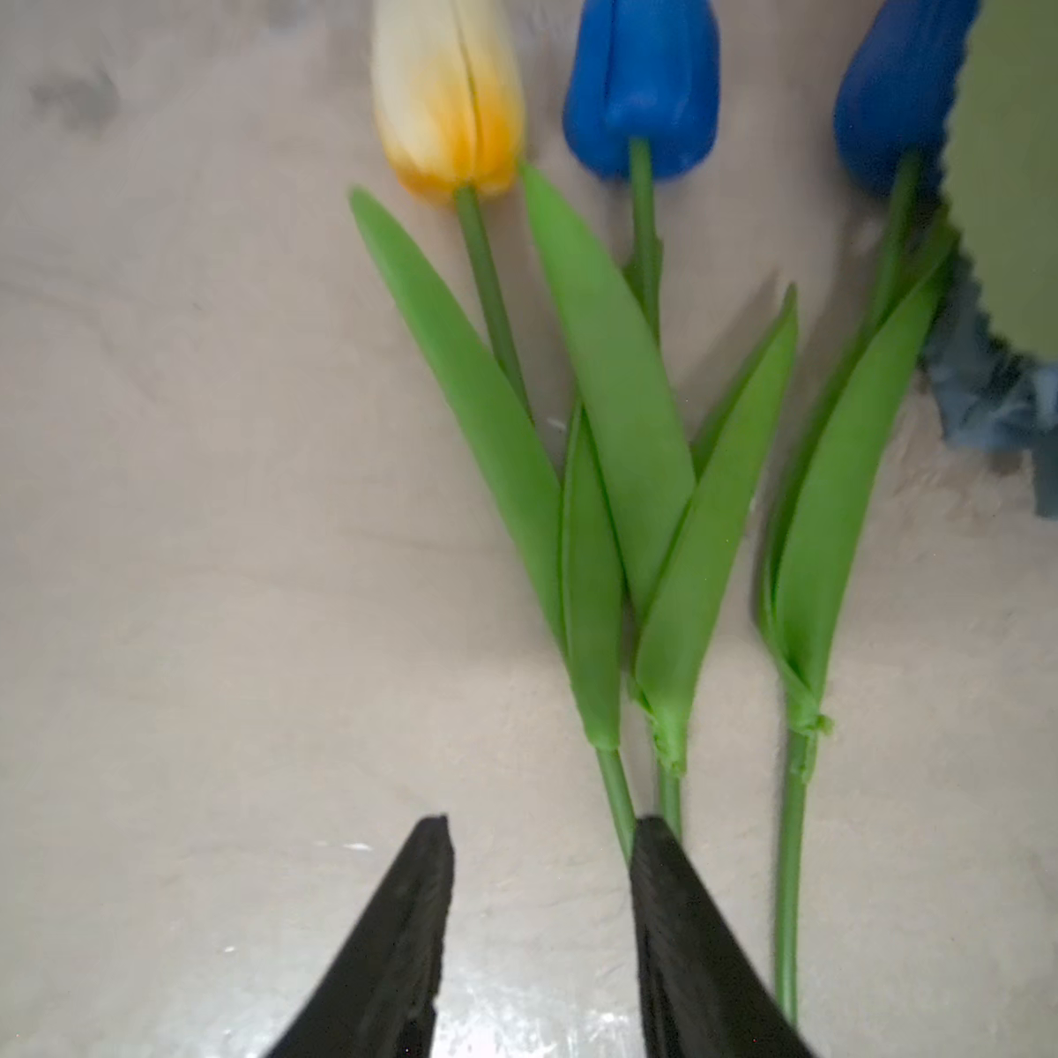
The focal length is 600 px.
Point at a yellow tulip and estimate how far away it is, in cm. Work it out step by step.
Position in the image: (446, 100)
Endpoints: (374, 106), (522, 91)
Size in pixels = sqrt((522 - 374)**2 + (106 - 91)**2) = 149 px
Real size ~ 3.1 cm
Distance from the camera = focal length * real size / size in pixels = 600 * 3.1 / 149 = 12.5 cm
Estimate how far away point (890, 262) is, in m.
0.13
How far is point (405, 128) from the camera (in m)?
0.12
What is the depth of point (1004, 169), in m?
0.09
